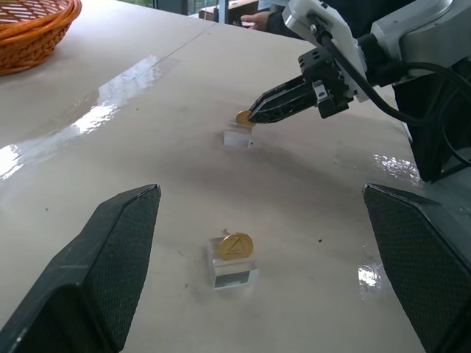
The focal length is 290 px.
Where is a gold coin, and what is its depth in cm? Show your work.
Position in the image: (236, 246)
Endpoints: (219, 246), (252, 246)
Apparent span = 252 - 219 = 33 px
Physical span ≈ 2.2 cm
Distance = focal length * physical span / apparent span = 290 * 2.2 / 33 = 19.3 cm
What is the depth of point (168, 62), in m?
0.44
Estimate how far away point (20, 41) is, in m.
0.31
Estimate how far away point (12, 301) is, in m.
0.16
